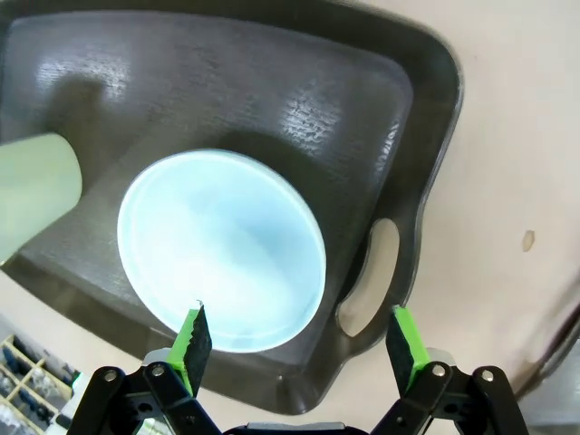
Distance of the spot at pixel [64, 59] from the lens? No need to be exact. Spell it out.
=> eighteen centimetres
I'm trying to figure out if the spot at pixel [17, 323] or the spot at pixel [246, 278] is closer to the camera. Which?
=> the spot at pixel [246, 278]
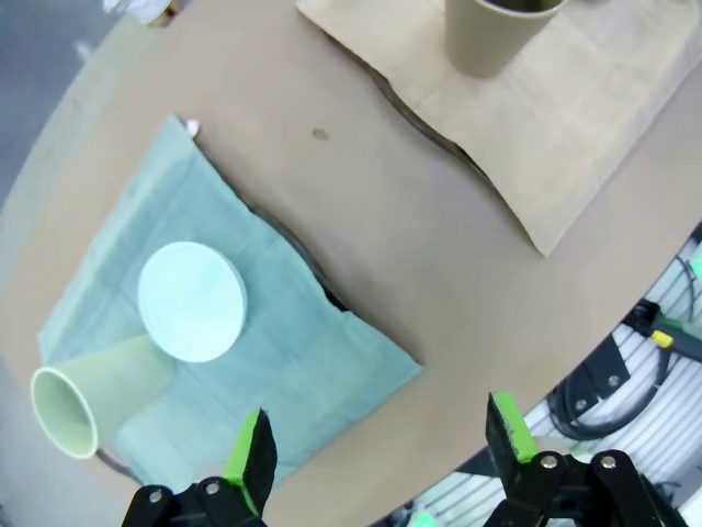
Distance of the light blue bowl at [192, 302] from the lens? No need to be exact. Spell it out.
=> thirty-five centimetres
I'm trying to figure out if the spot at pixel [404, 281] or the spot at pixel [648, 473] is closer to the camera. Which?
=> the spot at pixel [404, 281]
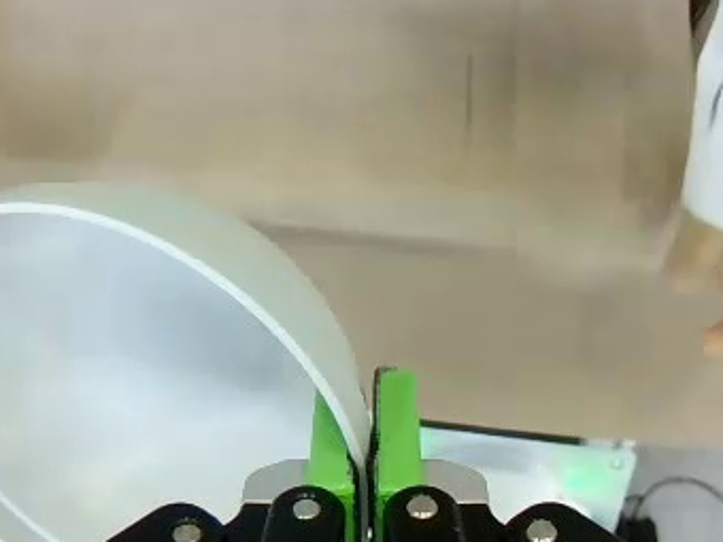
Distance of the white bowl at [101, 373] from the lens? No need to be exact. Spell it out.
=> eighteen centimetres
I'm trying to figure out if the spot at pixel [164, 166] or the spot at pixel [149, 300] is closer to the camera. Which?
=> the spot at pixel [149, 300]
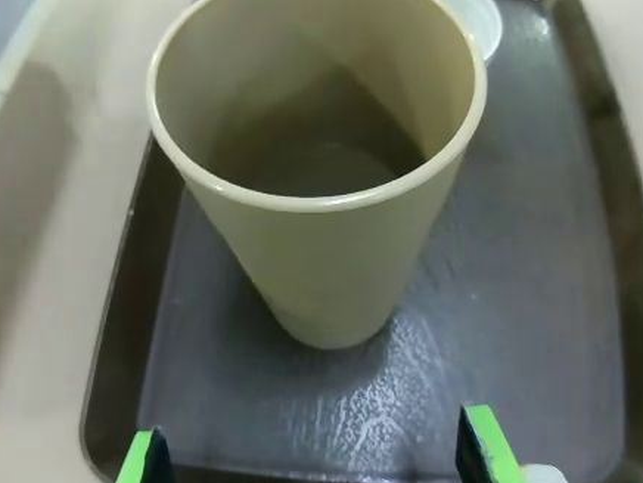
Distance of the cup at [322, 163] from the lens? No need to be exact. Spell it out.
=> twenty-two centimetres
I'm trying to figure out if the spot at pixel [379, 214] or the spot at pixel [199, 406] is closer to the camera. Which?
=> the spot at pixel [379, 214]
